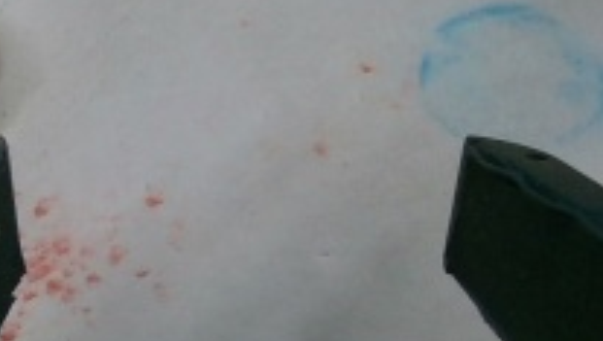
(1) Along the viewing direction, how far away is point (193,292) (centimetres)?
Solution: Approximately 15.0 centimetres.
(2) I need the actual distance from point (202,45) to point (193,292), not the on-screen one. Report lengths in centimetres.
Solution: Somewhere around 8.1 centimetres.
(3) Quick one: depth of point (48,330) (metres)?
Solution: Somewhere near 0.147 metres.
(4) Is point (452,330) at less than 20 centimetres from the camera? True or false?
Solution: true
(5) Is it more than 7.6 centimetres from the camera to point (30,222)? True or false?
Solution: true
